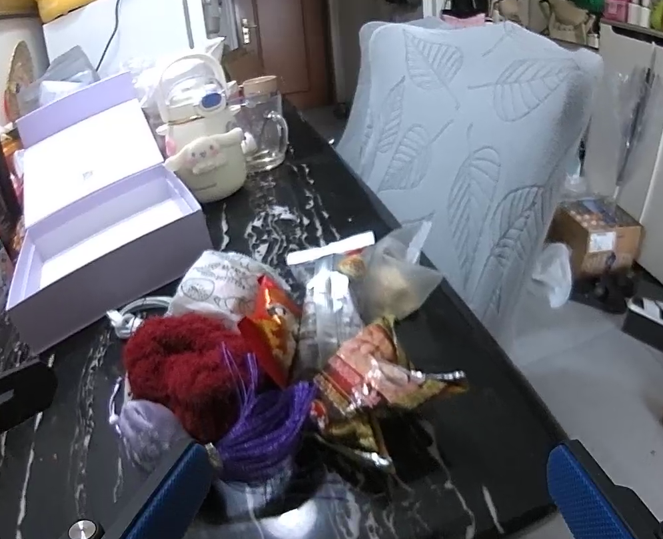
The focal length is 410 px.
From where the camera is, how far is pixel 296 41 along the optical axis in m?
3.61

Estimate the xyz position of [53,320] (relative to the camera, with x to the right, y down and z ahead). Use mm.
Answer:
(-269, 39, 328)

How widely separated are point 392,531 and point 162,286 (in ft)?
1.02

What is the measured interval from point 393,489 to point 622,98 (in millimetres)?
1661

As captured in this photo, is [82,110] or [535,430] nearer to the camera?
[535,430]

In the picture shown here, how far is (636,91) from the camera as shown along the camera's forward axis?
1.11 metres

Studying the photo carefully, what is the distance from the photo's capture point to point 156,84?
433mm

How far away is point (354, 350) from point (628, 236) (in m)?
1.56

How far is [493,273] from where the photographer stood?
443 millimetres

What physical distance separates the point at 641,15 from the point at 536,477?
172.7 centimetres

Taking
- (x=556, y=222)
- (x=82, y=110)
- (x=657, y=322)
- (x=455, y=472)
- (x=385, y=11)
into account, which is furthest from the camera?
(x=385, y=11)

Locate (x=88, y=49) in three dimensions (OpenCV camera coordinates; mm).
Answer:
(-745, -681, 956)

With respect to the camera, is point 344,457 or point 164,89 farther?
point 164,89

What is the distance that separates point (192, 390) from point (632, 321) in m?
1.41

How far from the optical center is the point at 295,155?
2.093ft

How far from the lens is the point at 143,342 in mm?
242

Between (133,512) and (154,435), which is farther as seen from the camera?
(154,435)

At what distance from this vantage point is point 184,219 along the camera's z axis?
14.58 inches

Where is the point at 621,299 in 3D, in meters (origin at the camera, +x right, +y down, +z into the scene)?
(1.048, 0.079, 1.223)

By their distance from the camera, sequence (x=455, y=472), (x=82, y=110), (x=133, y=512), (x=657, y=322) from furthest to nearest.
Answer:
(x=657, y=322) > (x=82, y=110) > (x=455, y=472) > (x=133, y=512)

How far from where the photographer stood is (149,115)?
2.101 feet

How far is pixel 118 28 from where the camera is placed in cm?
95.9

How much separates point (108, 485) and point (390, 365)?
199mm
